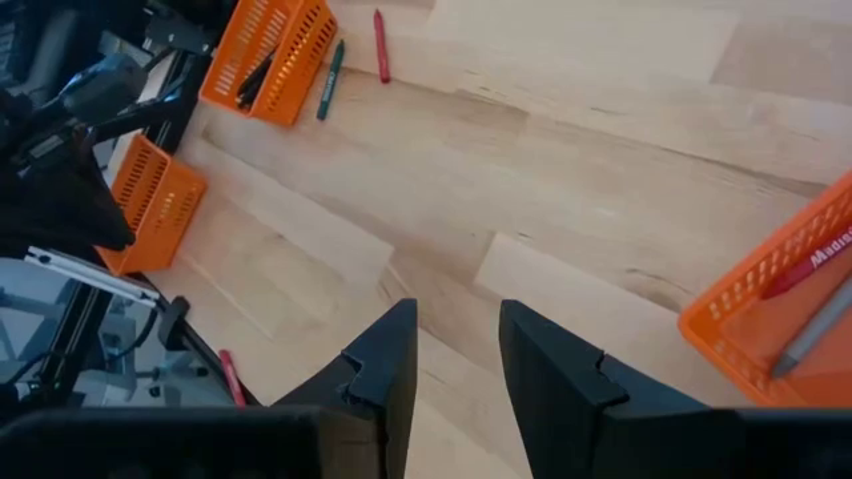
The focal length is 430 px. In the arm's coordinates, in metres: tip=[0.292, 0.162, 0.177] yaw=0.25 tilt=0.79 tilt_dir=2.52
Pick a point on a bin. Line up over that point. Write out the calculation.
Bin: at (798, 296)
Where the gripper would land: (609, 329)
Offset right in the image ≈ 0.093 m
Offset up in the image ≈ 0.017 m
Image right, in the arm's axes = (cos(yaw), sin(yaw)) = (cos(0.25), sin(0.25)) = (0.969, 0.247)
Image up, in the arm's axes = (-sin(yaw), cos(yaw)) = (-0.247, 0.969)
Move = offset right × image right + offset up × image up = 0.093 × (0.969, 0.247) + 0.017 × (-0.247, 0.969) = (0.086, 0.039) m
Target = tip + move = (0.292, 0.162) + (0.086, 0.039) = (0.378, 0.201) m
Length of the move = √(0.086² + 0.039²) = 0.094 m
Already lined up (within 0.02 m)? 0.094 ≥ 0.02, so no
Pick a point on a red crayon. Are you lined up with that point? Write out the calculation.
Red crayon: at (381, 27)
Where the gripper would land: (609, 329)
Offset right in the image ≈ -0.187 m
Offset up in the image ≈ 0.294 m
Image right, in the arm's axes = (cos(yaw), sin(yaw)) = (cos(0.25), sin(0.25)) = (0.969, 0.247)
Image up, in the arm's axes = (-sin(yaw), cos(yaw)) = (-0.247, 0.969)
Move = offset right × image right + offset up × image up = -0.187 × (0.969, 0.247) + 0.294 × (-0.247, 0.969) = (-0.254, 0.239) m
Target = tip + move = (0.292, 0.162) + (-0.254, 0.239) = (0.038, 0.401) m
Length of the move = √((-0.254)² + 0.239²) = 0.349 m
Lined up (within 0.02 m)? 0.349 ≥ 0.02, so no
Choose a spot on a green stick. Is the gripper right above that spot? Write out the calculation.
Green stick: at (330, 83)
Where the gripper would land: (609, 329)
Offset right in the image ≈ -0.249 m
Offset up in the image ≈ 0.251 m
Image right, in the arm's axes = (cos(yaw), sin(yaw)) = (cos(0.25), sin(0.25)) = (0.969, 0.247)
Image up, in the arm's axes = (-sin(yaw), cos(yaw)) = (-0.247, 0.969)
Move = offset right × image right + offset up × image up = -0.249 × (0.969, 0.247) + 0.251 × (-0.247, 0.969) = (-0.303, 0.182) m
Target = tip + move = (0.292, 0.162) + (-0.303, 0.182) = (-0.011, 0.344) m
Length of the move = √((-0.303)² + 0.182²) = 0.353 m
Lined up (within 0.02 m)? 0.353 ≥ 0.02, so no
